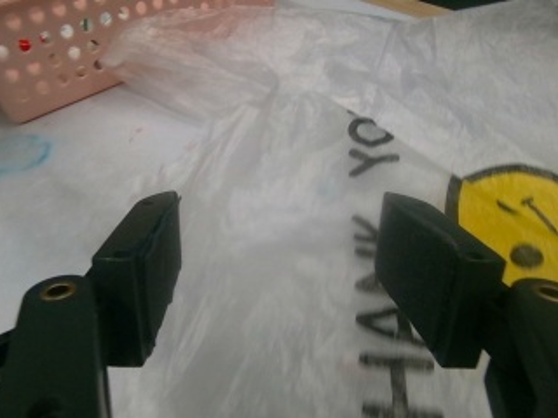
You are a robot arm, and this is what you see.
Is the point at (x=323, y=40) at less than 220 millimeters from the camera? no
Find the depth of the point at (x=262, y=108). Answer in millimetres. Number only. 279
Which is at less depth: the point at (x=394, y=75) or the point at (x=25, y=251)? point at (x=25, y=251)
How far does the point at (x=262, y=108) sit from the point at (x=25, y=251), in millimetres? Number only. 179
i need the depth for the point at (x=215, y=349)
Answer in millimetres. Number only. 159
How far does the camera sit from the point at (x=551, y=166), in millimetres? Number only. 228
